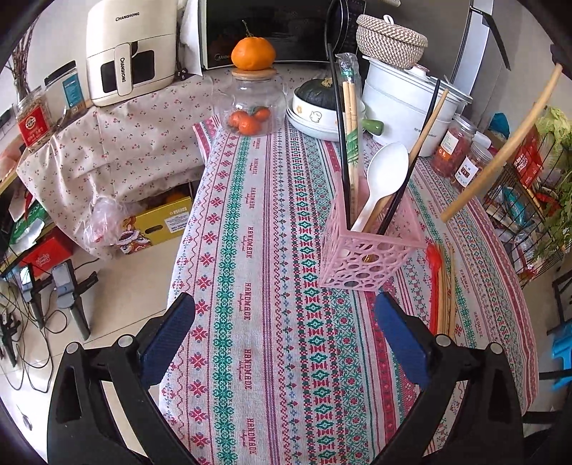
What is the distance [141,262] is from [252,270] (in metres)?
0.505

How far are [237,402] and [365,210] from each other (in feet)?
0.700

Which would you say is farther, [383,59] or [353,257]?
[383,59]

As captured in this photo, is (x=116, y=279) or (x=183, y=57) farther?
(x=116, y=279)

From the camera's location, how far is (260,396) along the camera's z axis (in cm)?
16.0

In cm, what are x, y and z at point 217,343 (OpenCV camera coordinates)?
(-6.6, 10.6, 18.7)

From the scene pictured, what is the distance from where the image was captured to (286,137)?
399 millimetres

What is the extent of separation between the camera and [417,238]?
0.162m

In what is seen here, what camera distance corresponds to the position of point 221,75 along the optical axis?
41.5 centimetres

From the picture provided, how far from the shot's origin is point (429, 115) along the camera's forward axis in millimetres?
158

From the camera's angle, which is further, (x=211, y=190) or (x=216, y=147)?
(x=216, y=147)

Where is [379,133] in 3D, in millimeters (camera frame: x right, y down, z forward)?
(177, -190, 361)

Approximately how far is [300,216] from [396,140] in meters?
0.299

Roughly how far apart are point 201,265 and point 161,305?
1.236 feet

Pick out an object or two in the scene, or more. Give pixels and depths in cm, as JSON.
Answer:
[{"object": "white cooker", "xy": [408, 104], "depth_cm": 32.3}, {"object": "white spoon", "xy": [384, 172], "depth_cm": 18.1}, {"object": "red utensil", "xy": [434, 286], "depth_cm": 23.7}, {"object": "dark squash", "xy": [316, 93], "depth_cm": 34.3}, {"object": "patterned tablecloth", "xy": [272, 322], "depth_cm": 20.6}, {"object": "pink perforated utensil basket", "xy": [370, 256], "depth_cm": 18.1}]

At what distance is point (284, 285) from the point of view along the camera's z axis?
0.763ft

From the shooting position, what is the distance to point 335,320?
0.695 feet

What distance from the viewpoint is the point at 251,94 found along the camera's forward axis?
1.119ft
